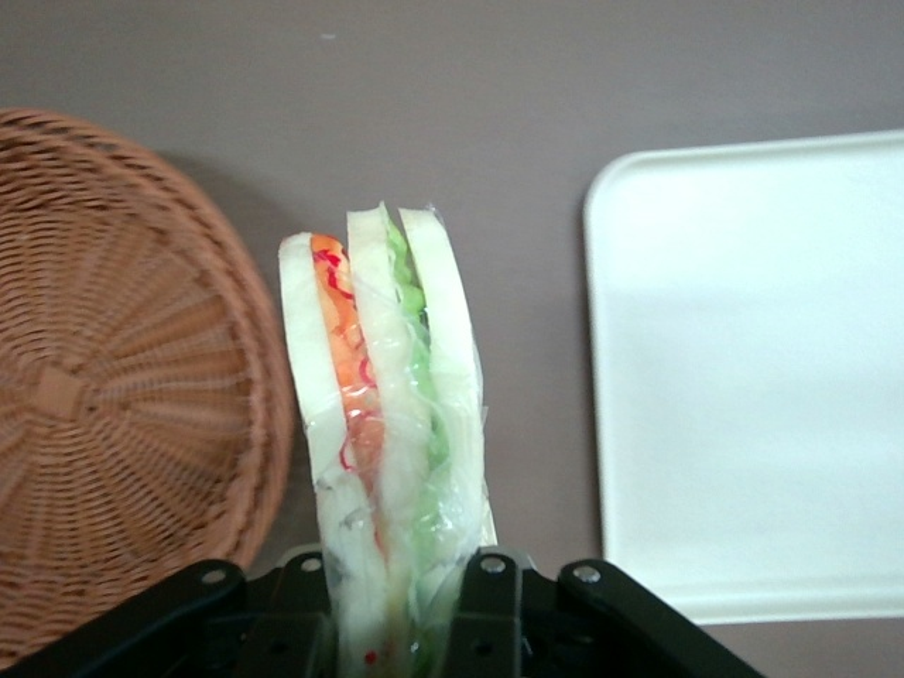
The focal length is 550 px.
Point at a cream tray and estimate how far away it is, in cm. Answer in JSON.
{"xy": [749, 383], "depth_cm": 30.8}
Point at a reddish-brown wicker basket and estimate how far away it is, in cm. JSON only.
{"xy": [112, 383], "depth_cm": 31.1}
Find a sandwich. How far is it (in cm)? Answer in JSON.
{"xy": [384, 424], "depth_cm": 11.1}
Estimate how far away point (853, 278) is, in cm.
30.4
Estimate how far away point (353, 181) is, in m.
0.315
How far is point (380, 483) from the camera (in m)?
0.107
